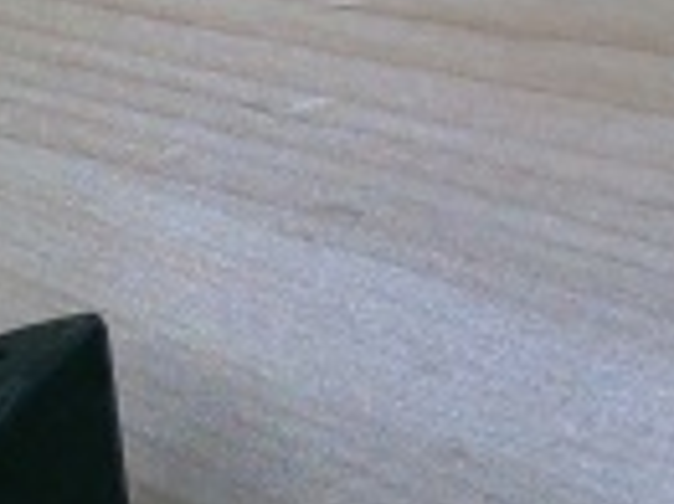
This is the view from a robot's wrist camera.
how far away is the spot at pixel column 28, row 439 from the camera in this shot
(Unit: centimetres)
7.9 centimetres
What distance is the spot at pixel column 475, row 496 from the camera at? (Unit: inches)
4.0 inches
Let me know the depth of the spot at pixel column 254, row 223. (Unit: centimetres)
12.0 centimetres
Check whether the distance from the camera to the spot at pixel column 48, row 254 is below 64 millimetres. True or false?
False
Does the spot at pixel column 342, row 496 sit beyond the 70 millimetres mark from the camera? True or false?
True
